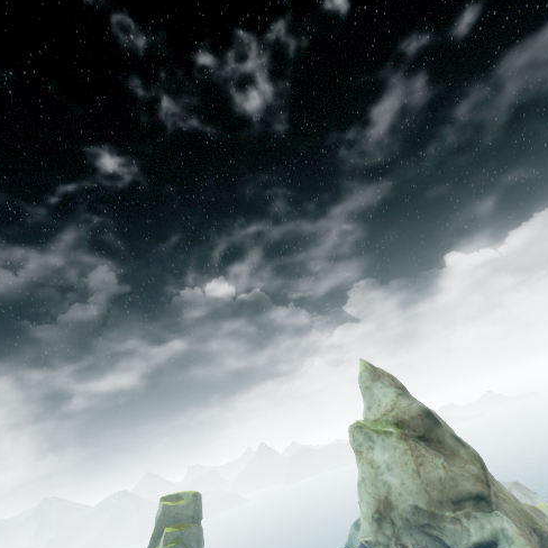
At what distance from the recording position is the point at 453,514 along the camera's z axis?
29.9 m

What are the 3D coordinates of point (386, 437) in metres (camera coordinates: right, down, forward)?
(11.48, 17.59, 35.17)

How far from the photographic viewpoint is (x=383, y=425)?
36362 mm

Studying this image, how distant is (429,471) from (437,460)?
1245 mm

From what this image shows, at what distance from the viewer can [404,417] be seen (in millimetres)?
35974

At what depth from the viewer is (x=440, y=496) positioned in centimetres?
3082

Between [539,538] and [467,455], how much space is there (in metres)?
7.54

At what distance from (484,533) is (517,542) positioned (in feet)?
7.47

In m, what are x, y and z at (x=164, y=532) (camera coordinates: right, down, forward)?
(-16.48, 40.46, 51.06)

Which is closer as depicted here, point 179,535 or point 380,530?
point 380,530

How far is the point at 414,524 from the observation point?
101ft

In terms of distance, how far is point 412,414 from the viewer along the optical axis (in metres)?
35.9

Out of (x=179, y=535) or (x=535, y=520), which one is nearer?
(x=535, y=520)

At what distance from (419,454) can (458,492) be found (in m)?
4.23

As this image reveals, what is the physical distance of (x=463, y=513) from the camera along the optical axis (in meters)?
29.8

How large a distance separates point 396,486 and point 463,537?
617cm

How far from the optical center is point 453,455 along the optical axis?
33.4 m

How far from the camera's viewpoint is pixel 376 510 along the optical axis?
32.3m

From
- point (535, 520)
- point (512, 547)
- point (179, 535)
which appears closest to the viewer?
point (512, 547)

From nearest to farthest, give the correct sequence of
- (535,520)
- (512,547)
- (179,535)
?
(512,547) → (535,520) → (179,535)

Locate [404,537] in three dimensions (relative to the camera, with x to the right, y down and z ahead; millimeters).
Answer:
(11908, 24792, 30724)

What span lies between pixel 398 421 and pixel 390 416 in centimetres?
92

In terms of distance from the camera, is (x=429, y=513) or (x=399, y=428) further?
(x=399, y=428)
